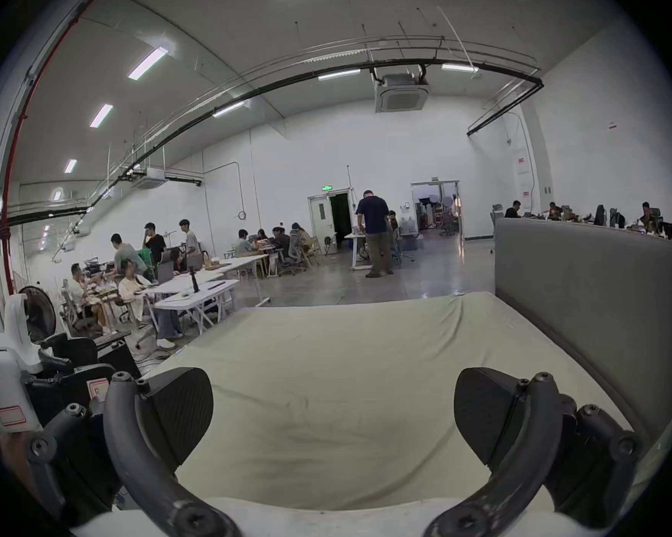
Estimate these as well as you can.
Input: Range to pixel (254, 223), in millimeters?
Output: Roughly 7693 mm
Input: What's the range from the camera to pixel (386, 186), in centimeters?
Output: Roughly 663.6 cm
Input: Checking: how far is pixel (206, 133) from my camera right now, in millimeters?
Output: Roughly 6091 mm
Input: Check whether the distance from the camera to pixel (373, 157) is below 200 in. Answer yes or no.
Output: No
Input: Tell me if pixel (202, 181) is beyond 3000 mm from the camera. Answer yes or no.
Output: Yes
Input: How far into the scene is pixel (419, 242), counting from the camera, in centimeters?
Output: Roughly 613.1 cm
